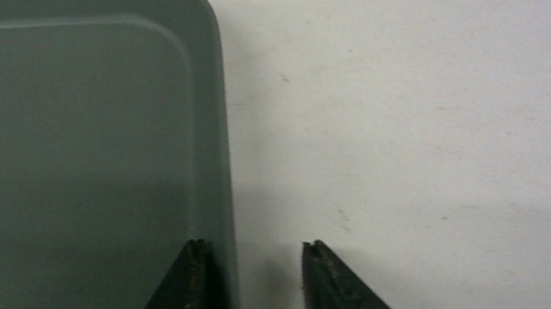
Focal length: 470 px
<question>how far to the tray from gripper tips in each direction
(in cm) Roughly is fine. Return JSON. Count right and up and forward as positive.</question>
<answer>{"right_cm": -6, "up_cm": 1, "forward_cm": 3}</answer>
